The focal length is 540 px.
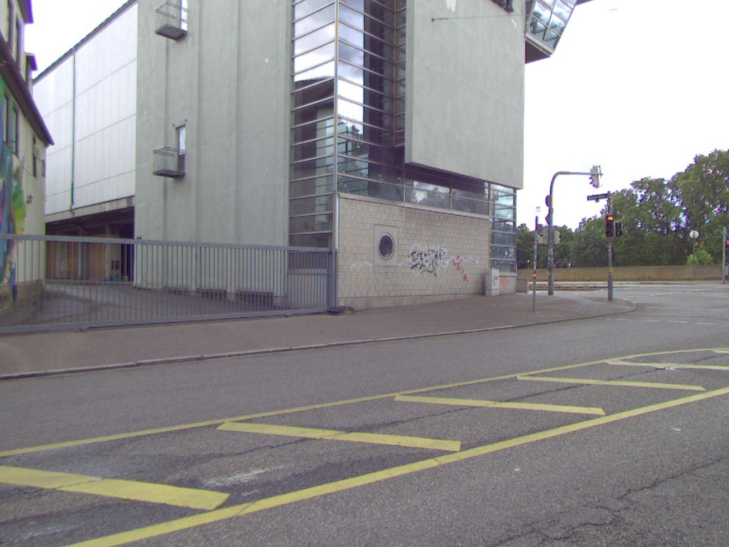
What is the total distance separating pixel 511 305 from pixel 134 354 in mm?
12510

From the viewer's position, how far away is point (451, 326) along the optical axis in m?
13.2

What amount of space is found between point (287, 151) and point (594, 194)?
11.8m

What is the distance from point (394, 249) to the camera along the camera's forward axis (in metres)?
19.9

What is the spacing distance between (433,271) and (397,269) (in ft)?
7.33

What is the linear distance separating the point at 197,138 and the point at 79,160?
18.3m

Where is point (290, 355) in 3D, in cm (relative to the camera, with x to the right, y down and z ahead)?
(-124, 131, 900)

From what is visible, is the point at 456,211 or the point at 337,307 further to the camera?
the point at 456,211

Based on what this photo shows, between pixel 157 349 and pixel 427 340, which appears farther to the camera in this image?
pixel 427 340

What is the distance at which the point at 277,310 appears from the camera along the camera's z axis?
15.7 m

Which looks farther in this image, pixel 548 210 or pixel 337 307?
pixel 548 210

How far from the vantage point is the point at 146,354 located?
8.99m

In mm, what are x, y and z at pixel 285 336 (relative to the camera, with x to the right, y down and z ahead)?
(-1629, 1244, 11195)

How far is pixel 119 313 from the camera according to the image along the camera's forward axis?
46.5ft

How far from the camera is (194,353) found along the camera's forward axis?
9291mm

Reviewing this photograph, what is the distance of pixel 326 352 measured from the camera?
30.0 ft

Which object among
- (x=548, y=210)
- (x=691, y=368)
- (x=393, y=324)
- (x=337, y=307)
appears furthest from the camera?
(x=548, y=210)

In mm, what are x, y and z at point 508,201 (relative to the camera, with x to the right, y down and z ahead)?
(6690, -3233, 25759)

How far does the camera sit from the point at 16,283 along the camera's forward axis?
17212 millimetres

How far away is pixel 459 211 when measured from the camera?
22.9 meters

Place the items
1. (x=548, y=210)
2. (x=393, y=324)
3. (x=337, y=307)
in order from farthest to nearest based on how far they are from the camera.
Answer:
(x=548, y=210) → (x=337, y=307) → (x=393, y=324)

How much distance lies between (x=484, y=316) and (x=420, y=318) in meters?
2.00

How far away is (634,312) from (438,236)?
791 centimetres
